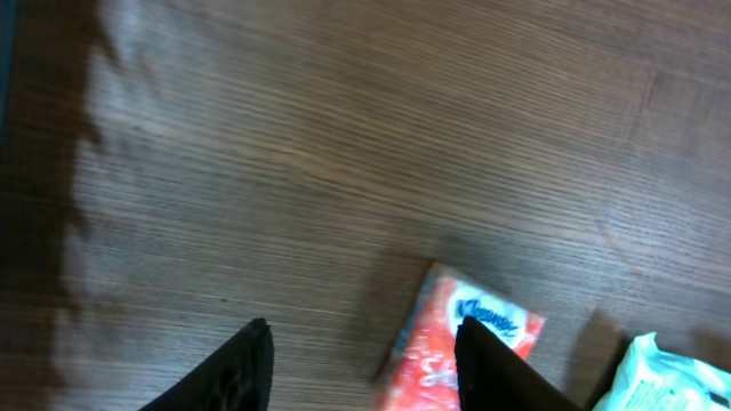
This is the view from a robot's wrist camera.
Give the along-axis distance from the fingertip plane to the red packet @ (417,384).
~5.3 centimetres.
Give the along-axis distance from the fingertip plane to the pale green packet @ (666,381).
~5.4 centimetres.
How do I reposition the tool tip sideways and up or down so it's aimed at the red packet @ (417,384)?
Right by 2.6 centimetres, down by 8.5 centimetres.
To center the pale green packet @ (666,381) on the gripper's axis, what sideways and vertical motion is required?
Right by 14.9 centimetres, down by 8.5 centimetres.
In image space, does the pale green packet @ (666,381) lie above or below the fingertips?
Below.
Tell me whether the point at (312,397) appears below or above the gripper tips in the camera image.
Below.
